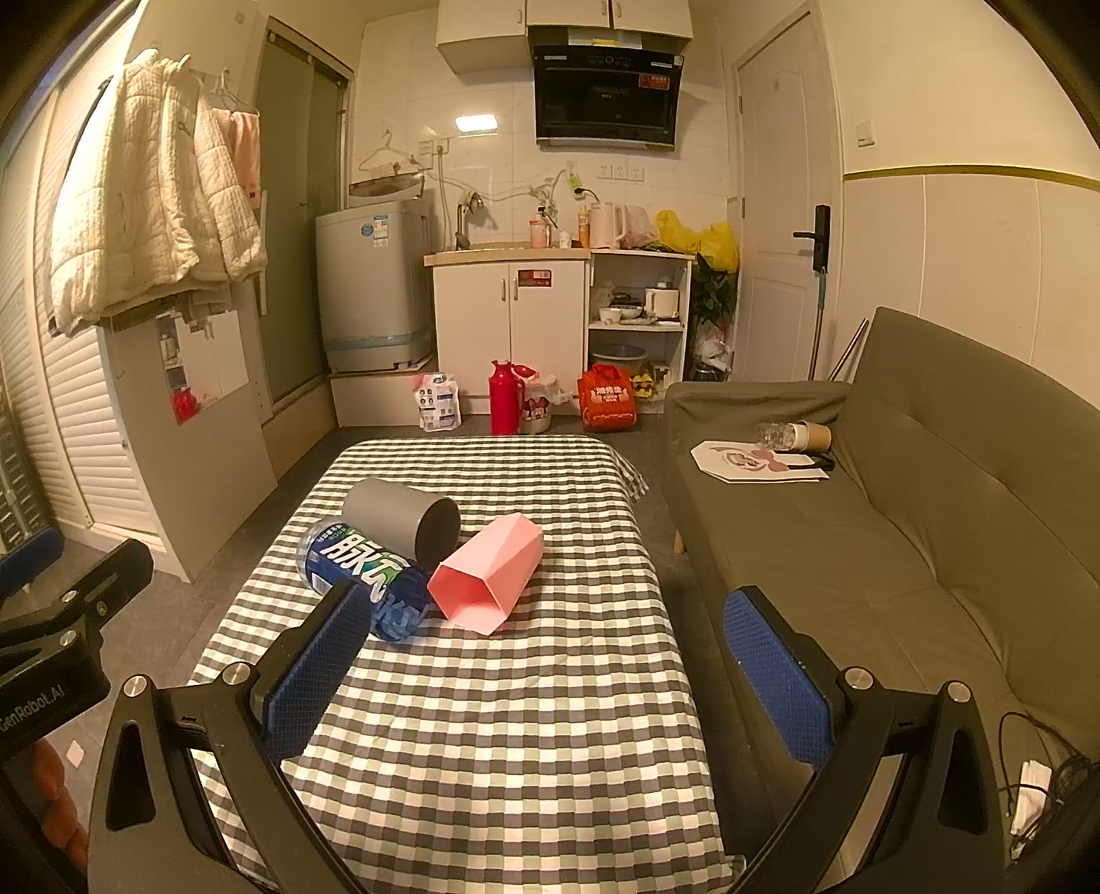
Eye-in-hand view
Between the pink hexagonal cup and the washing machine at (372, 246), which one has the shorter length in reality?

the pink hexagonal cup

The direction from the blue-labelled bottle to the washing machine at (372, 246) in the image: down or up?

up

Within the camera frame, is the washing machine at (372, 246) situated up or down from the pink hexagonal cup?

up

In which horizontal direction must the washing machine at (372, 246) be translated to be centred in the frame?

right

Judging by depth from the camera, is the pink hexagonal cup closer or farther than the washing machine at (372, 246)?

closer

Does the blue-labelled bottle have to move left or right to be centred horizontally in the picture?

right

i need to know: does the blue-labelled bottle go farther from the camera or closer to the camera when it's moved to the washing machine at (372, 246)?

farther

